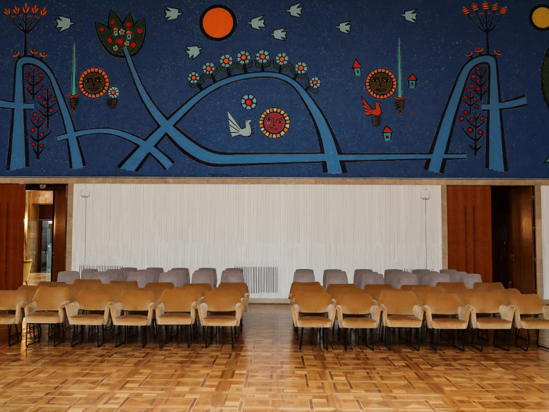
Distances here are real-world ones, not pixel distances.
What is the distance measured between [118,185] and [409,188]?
7998 millimetres

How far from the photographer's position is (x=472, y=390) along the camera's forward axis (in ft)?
18.1

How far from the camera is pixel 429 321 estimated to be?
7.57m

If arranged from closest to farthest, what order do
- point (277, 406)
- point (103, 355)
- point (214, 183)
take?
1. point (277, 406)
2. point (103, 355)
3. point (214, 183)

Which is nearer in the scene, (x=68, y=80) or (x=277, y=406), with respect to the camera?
(x=277, y=406)

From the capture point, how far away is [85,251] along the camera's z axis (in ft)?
44.5

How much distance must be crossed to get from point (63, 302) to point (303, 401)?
470 cm

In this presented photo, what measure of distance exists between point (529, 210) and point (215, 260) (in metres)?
8.90

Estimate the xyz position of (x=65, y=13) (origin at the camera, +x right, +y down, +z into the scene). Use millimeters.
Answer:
(-5920, -5437, 13972)

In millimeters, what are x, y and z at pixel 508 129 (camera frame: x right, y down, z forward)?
(6483, -2130, 13998)

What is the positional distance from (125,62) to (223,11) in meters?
3.12

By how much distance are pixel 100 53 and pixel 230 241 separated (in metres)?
6.41

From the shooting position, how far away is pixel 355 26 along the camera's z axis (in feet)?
46.1

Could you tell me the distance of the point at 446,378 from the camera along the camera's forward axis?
5990 millimetres

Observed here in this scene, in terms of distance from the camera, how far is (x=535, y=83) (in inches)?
554

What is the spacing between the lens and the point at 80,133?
13790 mm

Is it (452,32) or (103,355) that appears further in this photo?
(452,32)

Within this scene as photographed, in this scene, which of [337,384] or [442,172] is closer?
[337,384]

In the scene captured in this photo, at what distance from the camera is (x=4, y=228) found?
44.9 ft

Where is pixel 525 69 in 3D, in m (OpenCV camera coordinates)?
(6.99, -3.81, 14.11)

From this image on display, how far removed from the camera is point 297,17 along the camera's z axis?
46.0ft

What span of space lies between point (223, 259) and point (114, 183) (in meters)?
3.69

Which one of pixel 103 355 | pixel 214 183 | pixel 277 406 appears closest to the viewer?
pixel 277 406
